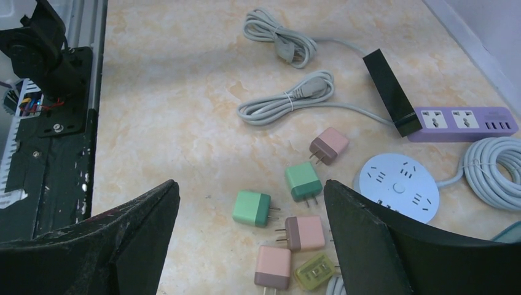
Moving the teal plug near 252,207 over to the purple power strip requires a horizontal shift in the frame to the right.
To reach the yellow plug near 315,271, the purple power strip would have to move horizontally in the image, toward the left.
For the purple power strip versus the yellow plug near 315,271 in the camera frame, the vertical direction is up.
